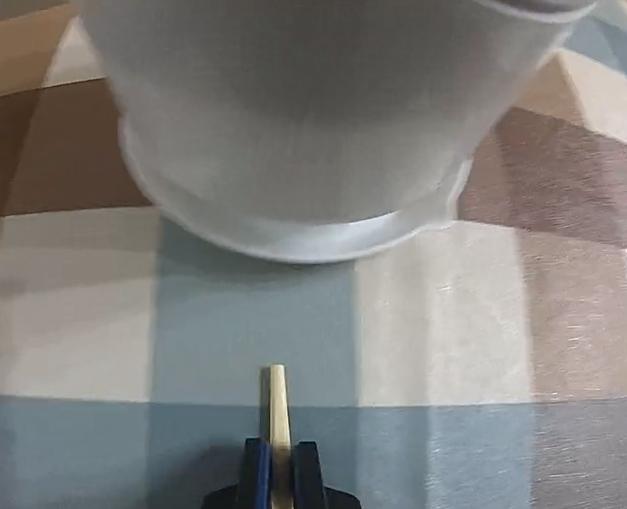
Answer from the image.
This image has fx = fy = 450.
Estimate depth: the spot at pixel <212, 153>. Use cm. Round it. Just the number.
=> 9
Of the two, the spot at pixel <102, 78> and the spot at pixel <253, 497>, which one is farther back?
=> spot at pixel <102, 78>
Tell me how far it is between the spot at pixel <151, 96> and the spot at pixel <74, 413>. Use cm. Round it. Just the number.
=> 10
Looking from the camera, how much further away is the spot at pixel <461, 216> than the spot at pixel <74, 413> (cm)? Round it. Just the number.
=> 4
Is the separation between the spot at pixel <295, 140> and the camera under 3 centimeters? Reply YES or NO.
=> NO
